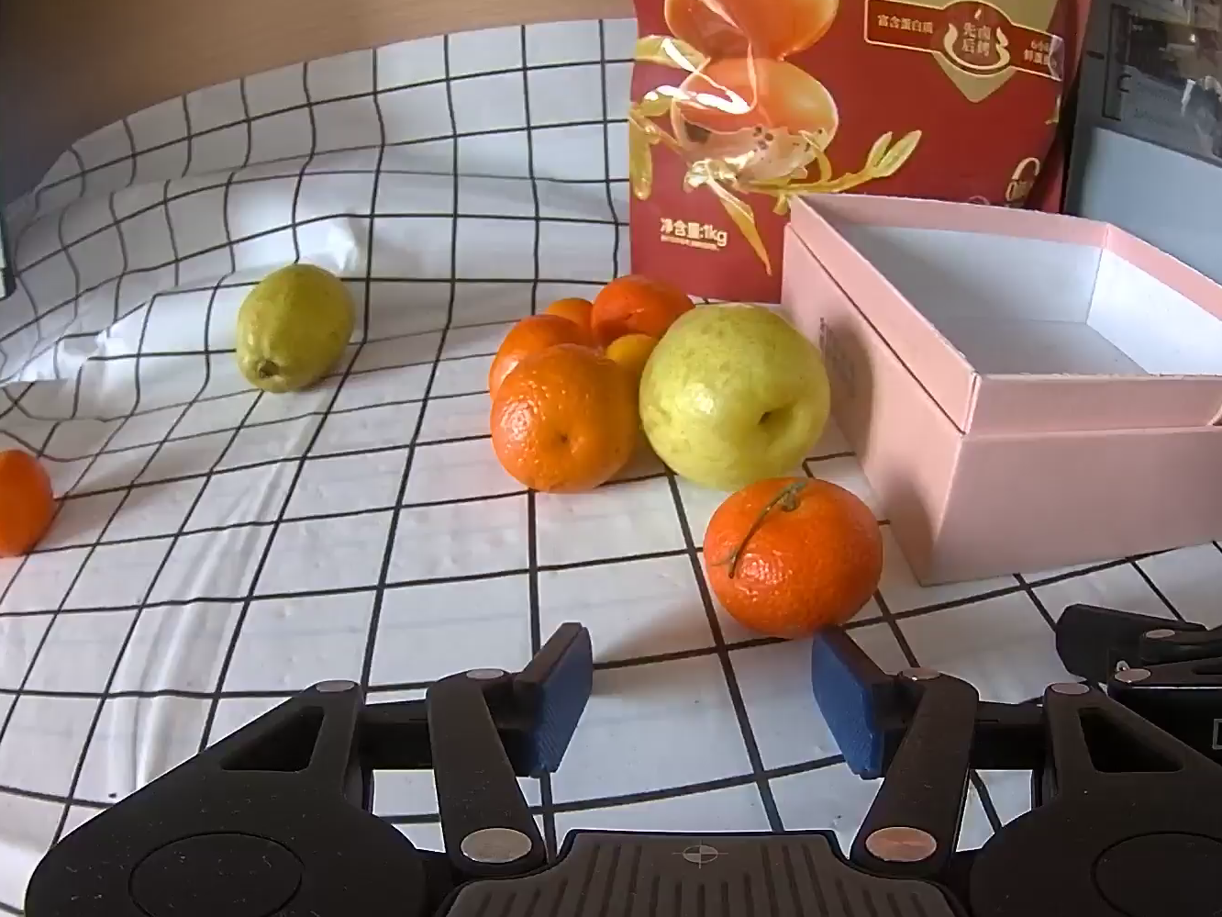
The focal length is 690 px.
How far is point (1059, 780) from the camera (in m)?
0.07
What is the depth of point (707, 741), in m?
0.15
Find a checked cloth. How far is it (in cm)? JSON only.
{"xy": [238, 573], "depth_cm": 19.0}
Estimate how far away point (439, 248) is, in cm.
34.3
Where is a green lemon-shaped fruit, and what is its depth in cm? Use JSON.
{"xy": [294, 327], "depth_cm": 26.7}
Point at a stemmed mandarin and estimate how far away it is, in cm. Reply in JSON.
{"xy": [793, 556], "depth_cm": 15.7}
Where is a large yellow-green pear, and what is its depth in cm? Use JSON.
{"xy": [735, 396], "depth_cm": 19.4}
